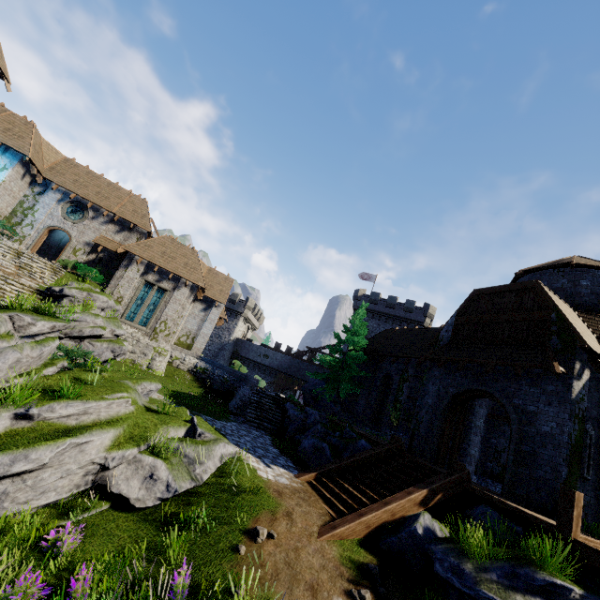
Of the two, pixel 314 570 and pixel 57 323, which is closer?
pixel 314 570

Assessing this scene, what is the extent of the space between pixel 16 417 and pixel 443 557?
10396mm

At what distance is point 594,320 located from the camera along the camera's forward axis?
45.8 feet

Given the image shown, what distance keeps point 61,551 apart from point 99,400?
3390 millimetres

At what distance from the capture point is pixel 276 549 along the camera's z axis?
22.9ft

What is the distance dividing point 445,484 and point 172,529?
8.07 meters

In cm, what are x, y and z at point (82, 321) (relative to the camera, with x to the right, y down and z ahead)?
(-1180, 115, 1631)

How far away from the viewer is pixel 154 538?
694cm

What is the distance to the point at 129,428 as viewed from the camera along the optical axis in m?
8.60

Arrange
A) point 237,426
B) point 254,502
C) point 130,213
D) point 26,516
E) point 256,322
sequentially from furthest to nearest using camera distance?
point 256,322 → point 130,213 → point 237,426 → point 254,502 → point 26,516

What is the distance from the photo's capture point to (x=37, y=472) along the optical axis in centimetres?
651

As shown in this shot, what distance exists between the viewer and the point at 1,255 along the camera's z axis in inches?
760

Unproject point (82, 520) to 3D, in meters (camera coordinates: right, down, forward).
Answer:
(-4.93, 5.02, 6.82)

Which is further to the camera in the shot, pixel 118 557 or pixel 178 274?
pixel 178 274

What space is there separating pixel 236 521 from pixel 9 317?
9.45m

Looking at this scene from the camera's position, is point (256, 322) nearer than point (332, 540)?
No

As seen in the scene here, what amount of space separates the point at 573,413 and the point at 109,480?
14579mm

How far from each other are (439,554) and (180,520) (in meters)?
6.18

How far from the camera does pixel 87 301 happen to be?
1834cm

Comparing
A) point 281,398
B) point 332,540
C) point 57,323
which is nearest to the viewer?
point 332,540

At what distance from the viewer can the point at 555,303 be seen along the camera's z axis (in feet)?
40.4

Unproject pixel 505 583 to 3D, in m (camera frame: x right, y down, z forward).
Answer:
(4.30, 5.93, 6.27)

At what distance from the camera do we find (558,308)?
1213cm
